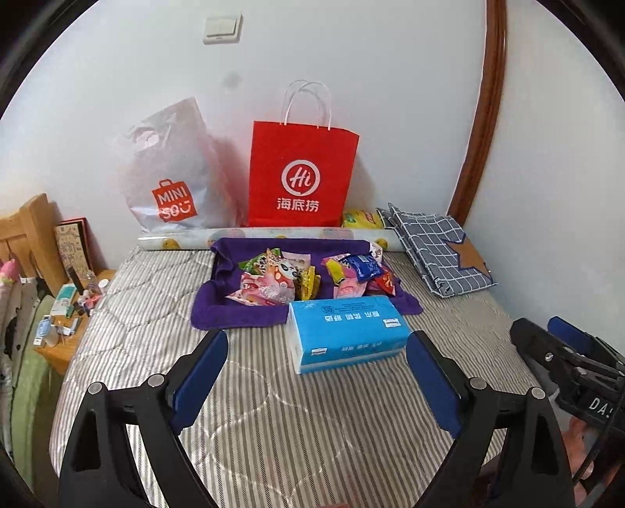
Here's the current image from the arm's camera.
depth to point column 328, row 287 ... 44.5 centimeters.
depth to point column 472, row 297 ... 49.5 centimeters.
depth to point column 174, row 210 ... 44.4 centimeters.
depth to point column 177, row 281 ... 39.8 centimeters.
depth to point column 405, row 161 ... 63.5 centimeters.
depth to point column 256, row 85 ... 43.7 centimeters.
